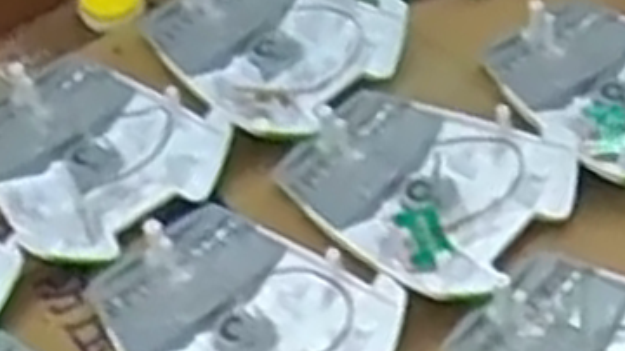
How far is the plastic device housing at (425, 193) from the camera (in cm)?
56.3
